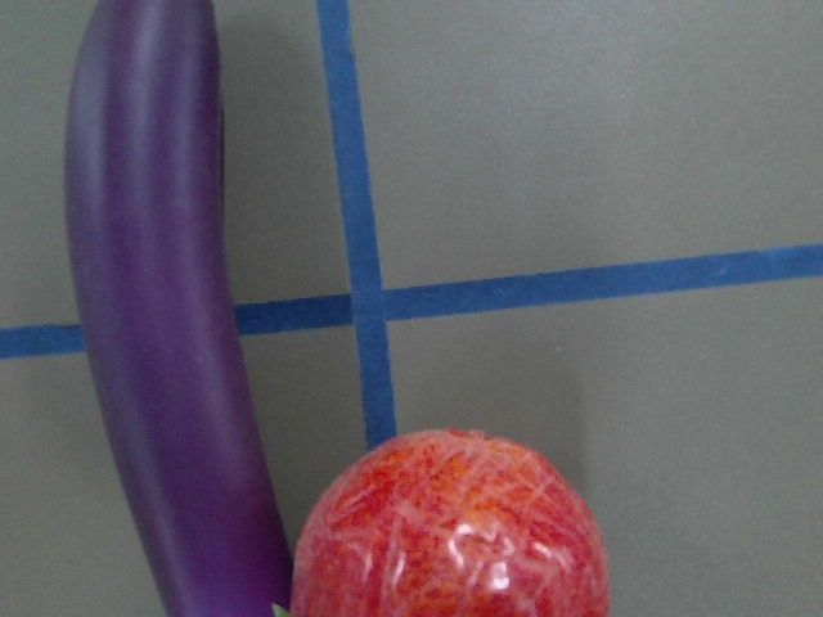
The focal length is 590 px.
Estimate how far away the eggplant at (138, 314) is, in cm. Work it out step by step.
Actual span ≈ 3.9 cm
Endpoints: (83, 322), (230, 302)
Span in the image = sqrt((230 - 83)^2 + (322 - 302)^2) = 148 px
Distance = focal length * actual span / span in the image = 590 * 3.9 / 148 = 15.5 cm
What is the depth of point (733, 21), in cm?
18.3
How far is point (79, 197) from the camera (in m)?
0.158
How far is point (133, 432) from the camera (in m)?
0.156
